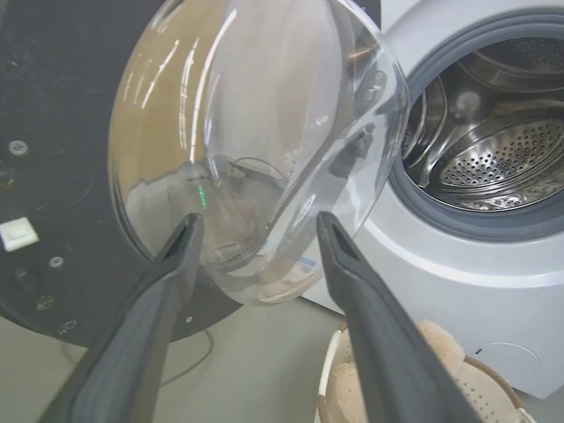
point column 16, row 344 depth: 55 cm.
farther from camera (point column 22, row 393 vs point column 430, row 138): Point column 430, row 138.
straight-line distance point column 410, row 278 to point column 430, row 138: 43 cm.
point column 491, row 361 distance from lens: 58 cm.
